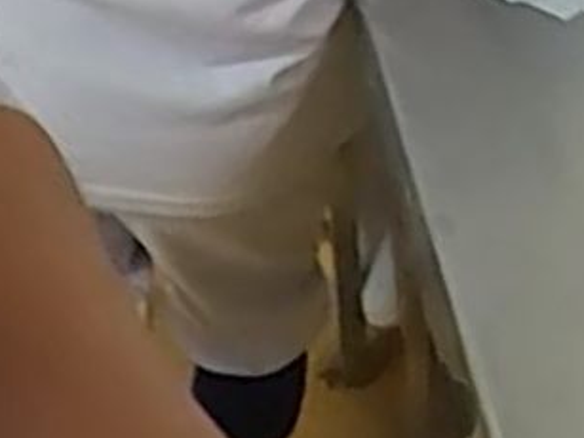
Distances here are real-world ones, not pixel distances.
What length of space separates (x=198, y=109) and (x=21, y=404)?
2.285 feet

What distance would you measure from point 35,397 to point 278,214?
855 mm

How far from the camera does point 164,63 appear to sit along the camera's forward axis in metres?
0.930

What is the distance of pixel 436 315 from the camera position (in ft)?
2.082

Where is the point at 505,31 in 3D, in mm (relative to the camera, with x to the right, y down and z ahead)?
(162, -142, 1009)

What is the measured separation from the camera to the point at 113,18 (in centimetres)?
92.8

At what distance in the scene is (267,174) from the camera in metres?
1.102

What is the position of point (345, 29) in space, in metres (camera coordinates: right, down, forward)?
(0.041, -0.143, 1.016)

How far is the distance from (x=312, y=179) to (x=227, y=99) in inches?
6.28

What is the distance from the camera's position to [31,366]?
25.8 cm

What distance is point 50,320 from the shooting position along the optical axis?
26.5 cm

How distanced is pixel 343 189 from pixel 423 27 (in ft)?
0.465

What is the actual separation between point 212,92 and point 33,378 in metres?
0.694

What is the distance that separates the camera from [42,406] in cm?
25.1

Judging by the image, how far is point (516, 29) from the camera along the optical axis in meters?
1.002

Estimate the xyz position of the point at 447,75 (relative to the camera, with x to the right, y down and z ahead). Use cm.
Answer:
(12.0, -11.0, 102.2)

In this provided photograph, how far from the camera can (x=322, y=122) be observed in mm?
1052

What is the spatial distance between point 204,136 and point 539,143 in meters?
0.238
